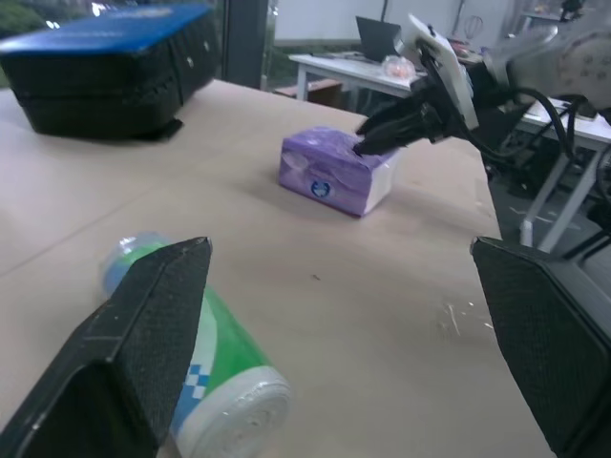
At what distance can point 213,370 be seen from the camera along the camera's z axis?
159mm

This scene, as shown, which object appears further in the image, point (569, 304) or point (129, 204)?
point (129, 204)

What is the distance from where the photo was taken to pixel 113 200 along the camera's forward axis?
346mm

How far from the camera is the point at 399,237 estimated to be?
352 millimetres

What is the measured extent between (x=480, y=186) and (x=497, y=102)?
0.200 meters

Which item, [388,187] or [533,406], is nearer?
[533,406]

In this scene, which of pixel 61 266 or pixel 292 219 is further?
pixel 292 219

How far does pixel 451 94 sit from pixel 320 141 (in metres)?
0.130

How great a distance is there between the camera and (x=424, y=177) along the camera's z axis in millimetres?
482

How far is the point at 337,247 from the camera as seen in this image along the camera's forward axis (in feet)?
1.065

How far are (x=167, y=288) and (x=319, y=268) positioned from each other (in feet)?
0.746

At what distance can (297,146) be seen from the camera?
368mm

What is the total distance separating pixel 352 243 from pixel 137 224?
18.4 cm

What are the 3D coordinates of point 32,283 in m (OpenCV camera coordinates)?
(-0.177, 0.035, 0.240)

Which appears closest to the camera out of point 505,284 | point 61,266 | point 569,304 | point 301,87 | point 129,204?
point 569,304

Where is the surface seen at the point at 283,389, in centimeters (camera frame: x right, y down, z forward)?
(-1.0, 6.9, 16.1)

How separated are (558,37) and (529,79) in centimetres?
3.3

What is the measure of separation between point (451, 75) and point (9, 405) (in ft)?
1.099

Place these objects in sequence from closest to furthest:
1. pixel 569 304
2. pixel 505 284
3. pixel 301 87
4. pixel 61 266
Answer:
pixel 569 304 < pixel 505 284 < pixel 61 266 < pixel 301 87

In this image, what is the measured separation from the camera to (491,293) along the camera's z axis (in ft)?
0.302

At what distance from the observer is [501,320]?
0.282ft

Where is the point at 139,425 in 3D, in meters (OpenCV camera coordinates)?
(-0.027, 0.032, 0.061)

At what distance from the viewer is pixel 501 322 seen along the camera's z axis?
86 millimetres
